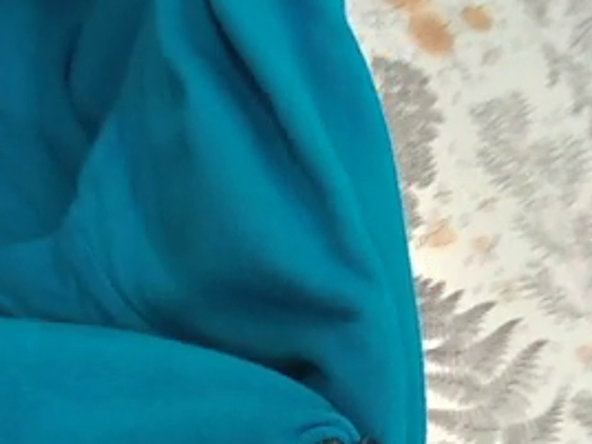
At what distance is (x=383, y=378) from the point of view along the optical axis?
15.7cm

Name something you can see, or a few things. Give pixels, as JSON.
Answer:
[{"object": "tee", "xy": [115, 98]}]

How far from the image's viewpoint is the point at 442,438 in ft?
1.477

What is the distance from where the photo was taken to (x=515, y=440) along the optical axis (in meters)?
0.460

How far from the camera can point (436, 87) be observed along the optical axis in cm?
55.2

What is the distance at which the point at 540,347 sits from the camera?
48.9 centimetres

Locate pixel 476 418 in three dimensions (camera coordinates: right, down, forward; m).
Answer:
(0.098, 0.107, 0.460)

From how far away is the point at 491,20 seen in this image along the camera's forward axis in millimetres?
589

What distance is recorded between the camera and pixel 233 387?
0.158m

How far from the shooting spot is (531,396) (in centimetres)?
47.4

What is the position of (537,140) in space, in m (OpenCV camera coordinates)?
(0.154, -0.051, 0.555)
